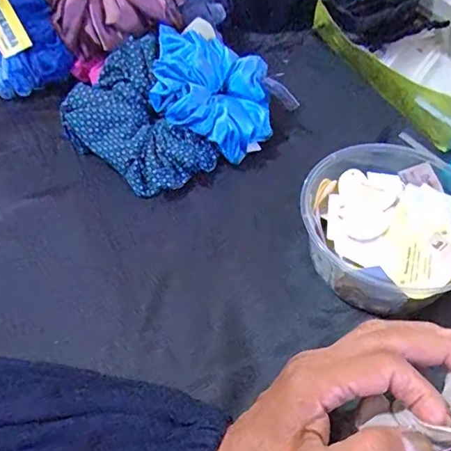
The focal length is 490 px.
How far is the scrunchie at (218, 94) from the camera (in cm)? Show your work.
Edge pixels: (162, 25), (238, 163)
Physical size: about 14.6 cm
Size in pixels = sqrt((238 - 162)^2 + (163 - 25)^2) = 158 px
Depth = focal length * physical size / size in pixels = 490 * 14.6 / 158 = 45.3 cm
